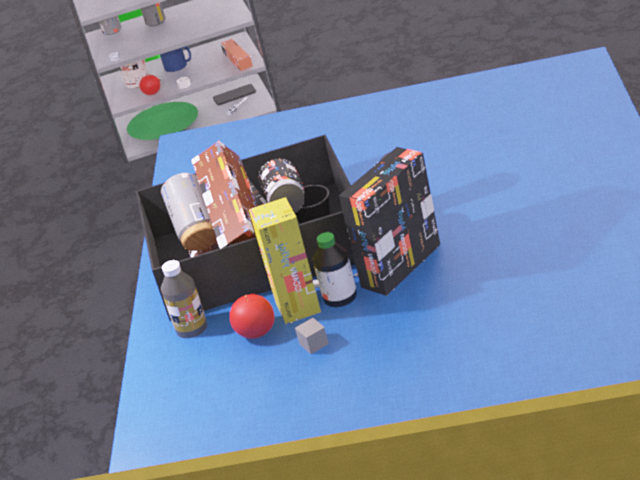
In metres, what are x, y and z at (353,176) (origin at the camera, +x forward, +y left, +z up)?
(2.667, -0.070, 0.133)

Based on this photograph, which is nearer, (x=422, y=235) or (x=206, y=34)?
(x=422, y=235)

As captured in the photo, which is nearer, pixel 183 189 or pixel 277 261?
pixel 277 261

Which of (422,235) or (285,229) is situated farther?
(422,235)

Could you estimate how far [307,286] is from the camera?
7.447ft

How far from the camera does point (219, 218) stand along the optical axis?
237.6cm

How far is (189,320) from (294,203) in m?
0.308

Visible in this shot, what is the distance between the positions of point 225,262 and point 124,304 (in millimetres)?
1263

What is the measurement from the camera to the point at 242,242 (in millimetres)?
2328

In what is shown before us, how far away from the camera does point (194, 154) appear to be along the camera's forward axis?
2887 mm

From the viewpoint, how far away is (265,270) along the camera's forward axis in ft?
7.771

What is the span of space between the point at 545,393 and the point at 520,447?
0.705 metres

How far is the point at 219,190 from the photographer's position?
7.882 feet

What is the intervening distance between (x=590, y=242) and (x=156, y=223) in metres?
0.876

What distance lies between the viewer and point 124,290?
359.7cm

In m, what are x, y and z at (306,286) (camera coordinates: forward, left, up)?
(2.269, 0.024, -0.083)

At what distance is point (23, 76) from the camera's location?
16.257ft
